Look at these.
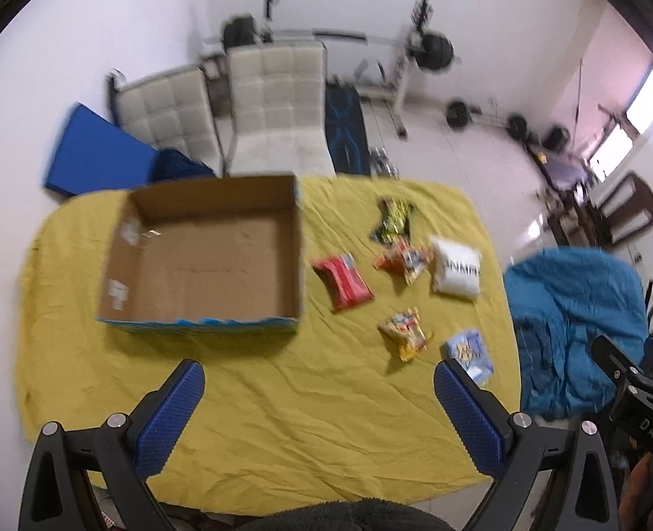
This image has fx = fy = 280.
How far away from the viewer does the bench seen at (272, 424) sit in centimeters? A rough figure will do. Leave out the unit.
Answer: 38
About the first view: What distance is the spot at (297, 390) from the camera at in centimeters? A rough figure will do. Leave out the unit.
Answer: 41
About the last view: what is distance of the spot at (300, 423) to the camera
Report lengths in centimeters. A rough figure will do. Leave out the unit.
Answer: 38
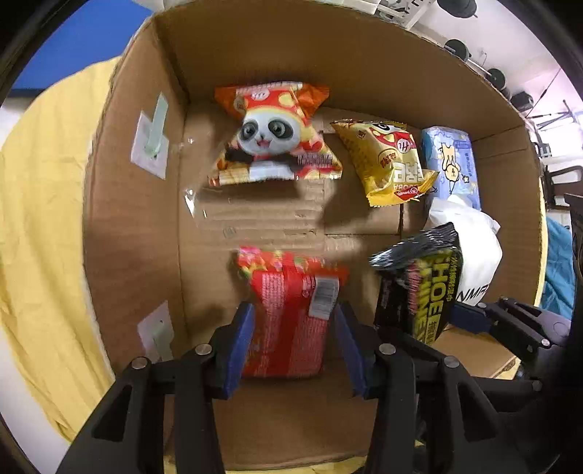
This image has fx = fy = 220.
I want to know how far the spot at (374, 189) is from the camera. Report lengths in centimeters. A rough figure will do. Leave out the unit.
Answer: 14
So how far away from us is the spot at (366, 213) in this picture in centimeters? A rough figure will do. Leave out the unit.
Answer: 18
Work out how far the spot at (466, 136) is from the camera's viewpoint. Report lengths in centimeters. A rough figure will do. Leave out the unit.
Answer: 16
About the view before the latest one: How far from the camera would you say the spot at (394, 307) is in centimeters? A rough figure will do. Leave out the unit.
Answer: 49
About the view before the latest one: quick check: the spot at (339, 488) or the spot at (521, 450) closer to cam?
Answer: spot at (521, 450)
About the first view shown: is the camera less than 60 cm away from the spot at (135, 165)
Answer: No
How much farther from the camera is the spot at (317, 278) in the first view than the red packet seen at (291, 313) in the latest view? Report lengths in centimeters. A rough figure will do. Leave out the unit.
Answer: 35
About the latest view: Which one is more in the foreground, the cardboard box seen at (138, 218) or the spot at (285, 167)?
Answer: cardboard box seen at (138, 218)
